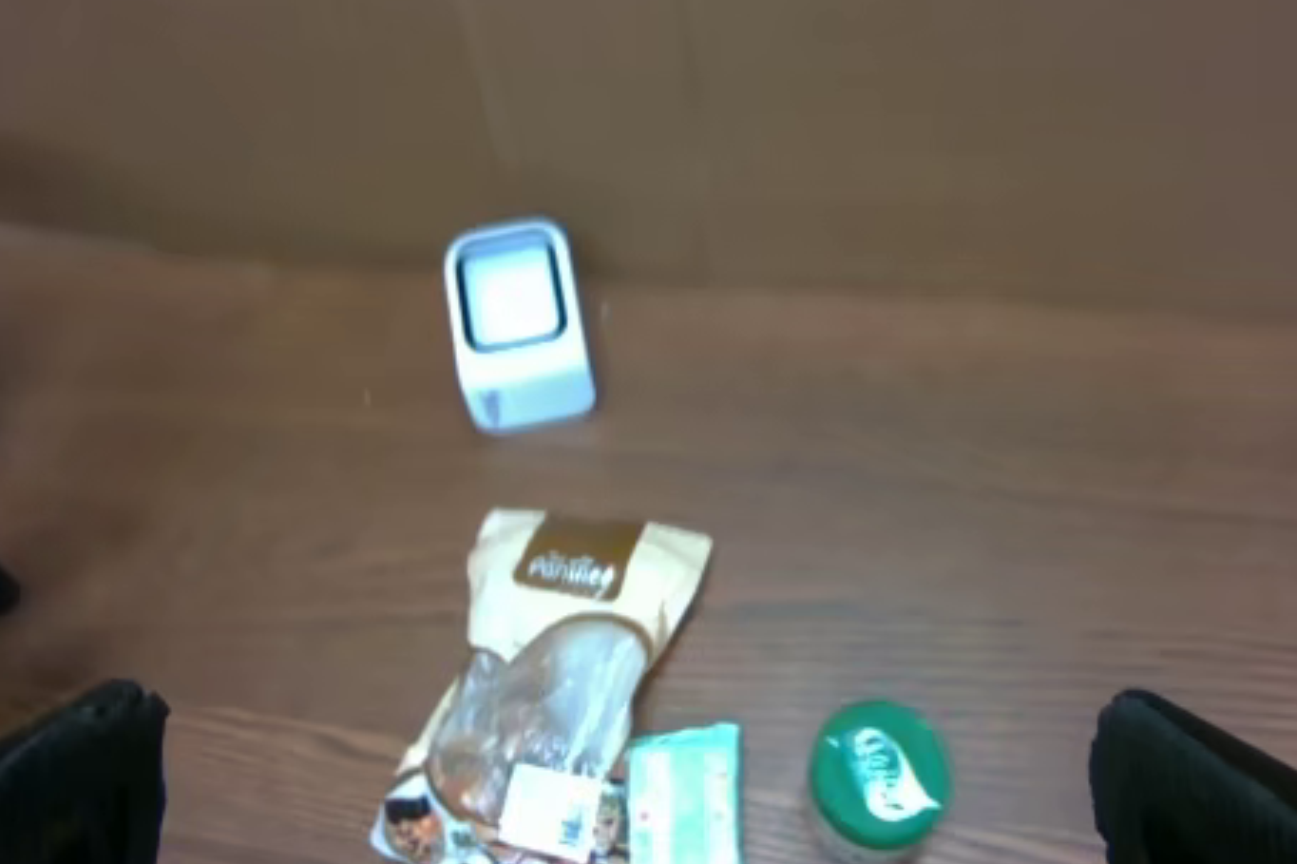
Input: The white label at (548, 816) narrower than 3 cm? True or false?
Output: False.
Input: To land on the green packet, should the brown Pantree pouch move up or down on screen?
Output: Down.
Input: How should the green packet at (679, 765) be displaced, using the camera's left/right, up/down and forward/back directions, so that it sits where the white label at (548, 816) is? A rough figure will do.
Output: Left by 7 cm; down by 2 cm; back by 2 cm.
